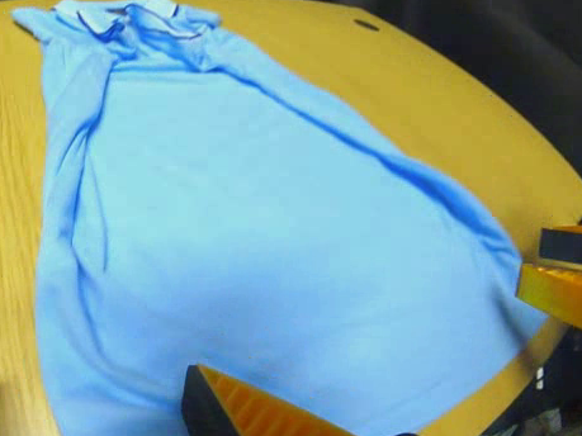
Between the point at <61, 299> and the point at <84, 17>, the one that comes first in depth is the point at <61, 299>.
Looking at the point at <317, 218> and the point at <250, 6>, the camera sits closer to the point at <317, 218>.
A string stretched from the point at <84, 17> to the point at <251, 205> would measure 344 mm.
